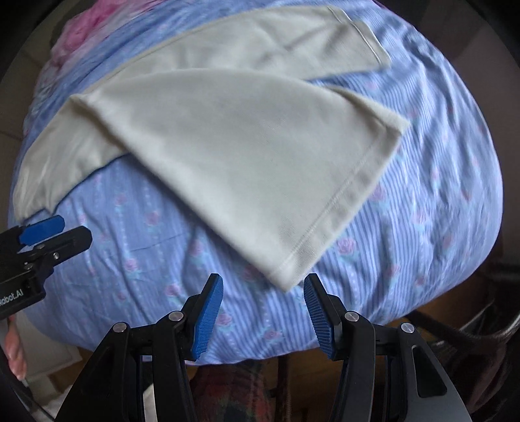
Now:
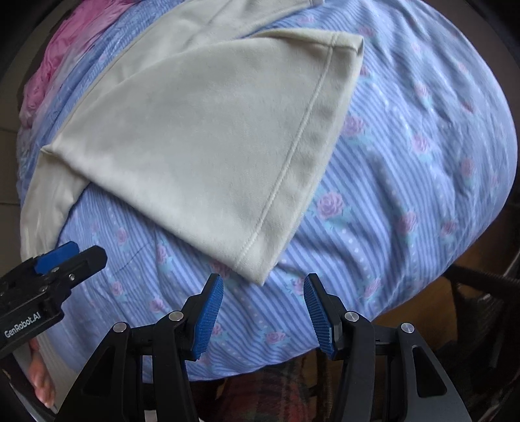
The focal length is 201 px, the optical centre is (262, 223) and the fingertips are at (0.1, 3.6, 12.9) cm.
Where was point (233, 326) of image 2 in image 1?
[242, 321]
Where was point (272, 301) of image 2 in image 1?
[282, 305]
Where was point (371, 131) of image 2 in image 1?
[389, 201]
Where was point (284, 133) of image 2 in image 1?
[331, 184]
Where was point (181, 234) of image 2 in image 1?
[228, 238]
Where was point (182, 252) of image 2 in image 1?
[218, 250]
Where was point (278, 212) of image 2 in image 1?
[312, 243]
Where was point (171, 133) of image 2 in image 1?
[236, 146]
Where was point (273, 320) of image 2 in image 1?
[277, 321]
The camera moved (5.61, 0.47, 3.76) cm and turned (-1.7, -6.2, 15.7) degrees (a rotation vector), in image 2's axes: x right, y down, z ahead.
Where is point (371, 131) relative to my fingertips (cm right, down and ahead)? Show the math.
In image 1: (389, 201)
Lens distortion: too large to triangulate
Estimated depth ≈ 12.3 cm
Right of the camera ≈ 8.2 cm
Down from the camera ≈ -6.9 cm
From the fingertips = (right, down, depth) - fingertips = (8.2, -6.9, 12.3) - (0.1, 3.6, 12.9) = (8.1, -10.5, -0.6) cm
Between the fingers? no
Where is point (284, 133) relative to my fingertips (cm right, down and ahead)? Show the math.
In image 1: (331, 184)
Lens distortion: small
Without the rotation = (331, 184) rotated by (1.7, 6.2, -15.7) degrees = (342, 155)
Disparity in x = 342 - 284 = 58 px
Pixels from centre = 342 - 262 = 80 px
Depth = (focal length · move right - pixels from centre · move ahead) / disparity = (201 · 5.61 - 80 · 3.76) / 58 = (1127.61 - 300.8) / 58 = 826.81 / 58 = 14.3 cm
Right of the camera ≈ 1.7 cm
Down from the camera ≈ -6.9 cm
From the fingertips = (right, down, depth) - fingertips = (1.7, -6.9, 14.3) - (0.1, 3.6, 12.9) = (1.6, -10.5, 1.4) cm
Between the fingers? no
